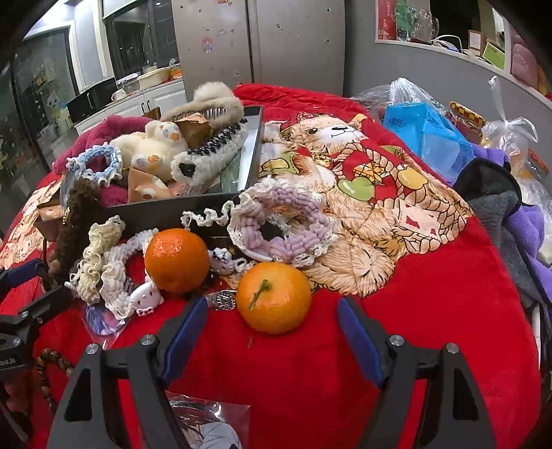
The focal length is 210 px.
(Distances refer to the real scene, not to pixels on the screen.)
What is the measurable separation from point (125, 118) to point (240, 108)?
0.535ft

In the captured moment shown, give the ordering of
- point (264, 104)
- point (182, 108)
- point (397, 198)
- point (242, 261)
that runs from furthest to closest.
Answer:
point (264, 104) → point (182, 108) → point (397, 198) → point (242, 261)

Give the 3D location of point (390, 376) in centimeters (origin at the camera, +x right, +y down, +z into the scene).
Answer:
(4.1, 4.7, 5.3)

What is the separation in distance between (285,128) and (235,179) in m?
0.135

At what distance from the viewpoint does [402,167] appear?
17.5cm

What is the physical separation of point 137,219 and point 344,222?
0.534 ft

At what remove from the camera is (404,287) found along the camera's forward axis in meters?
0.119

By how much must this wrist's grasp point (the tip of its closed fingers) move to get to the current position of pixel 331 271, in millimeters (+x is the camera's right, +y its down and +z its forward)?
(37, -15, 2)

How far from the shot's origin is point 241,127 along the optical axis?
21.8 cm

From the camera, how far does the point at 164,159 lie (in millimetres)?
174

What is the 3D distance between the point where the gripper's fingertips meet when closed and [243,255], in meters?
0.032

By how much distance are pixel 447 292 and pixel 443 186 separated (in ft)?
0.382

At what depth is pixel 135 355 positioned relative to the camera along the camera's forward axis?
0.192 feet

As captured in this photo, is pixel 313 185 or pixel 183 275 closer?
pixel 183 275

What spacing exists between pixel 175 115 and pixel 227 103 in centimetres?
7.9

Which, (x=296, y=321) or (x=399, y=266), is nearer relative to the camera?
(x=296, y=321)

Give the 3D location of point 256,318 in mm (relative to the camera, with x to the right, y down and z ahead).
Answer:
(-8, 39, 98)

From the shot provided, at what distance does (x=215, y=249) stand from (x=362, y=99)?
56.6 centimetres

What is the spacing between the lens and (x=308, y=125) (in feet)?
0.819

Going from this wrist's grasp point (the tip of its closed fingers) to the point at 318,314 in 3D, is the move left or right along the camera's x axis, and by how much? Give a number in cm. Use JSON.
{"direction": "right", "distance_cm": 2.6}

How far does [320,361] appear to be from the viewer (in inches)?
3.81

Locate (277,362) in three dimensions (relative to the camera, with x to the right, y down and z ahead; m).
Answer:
(0.003, 0.065, 0.098)

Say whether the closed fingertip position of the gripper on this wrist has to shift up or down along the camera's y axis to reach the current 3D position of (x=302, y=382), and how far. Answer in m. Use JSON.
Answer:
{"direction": "down", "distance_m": 0.037}

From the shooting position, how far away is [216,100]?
0.677 ft

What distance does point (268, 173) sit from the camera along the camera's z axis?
0.205 metres

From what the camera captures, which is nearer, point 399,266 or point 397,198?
point 399,266

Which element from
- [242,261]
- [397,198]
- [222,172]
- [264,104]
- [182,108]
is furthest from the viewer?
[264,104]
